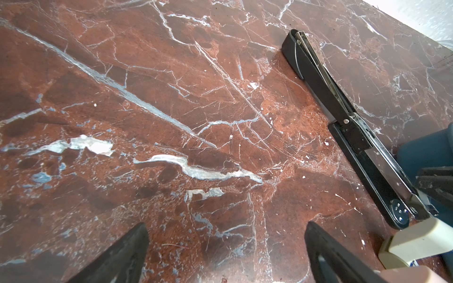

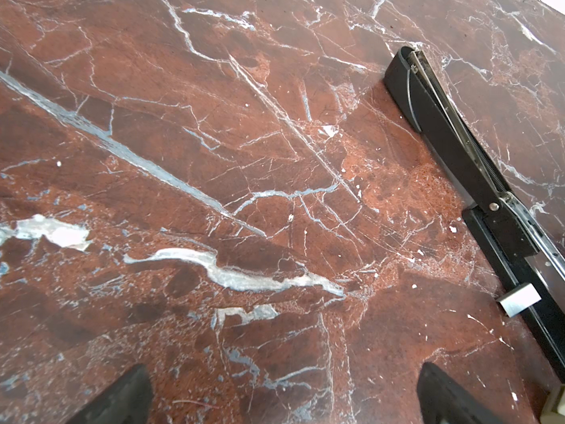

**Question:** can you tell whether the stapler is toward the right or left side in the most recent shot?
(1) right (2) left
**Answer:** (1)

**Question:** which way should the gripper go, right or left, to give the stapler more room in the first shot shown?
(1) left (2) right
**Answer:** (1)

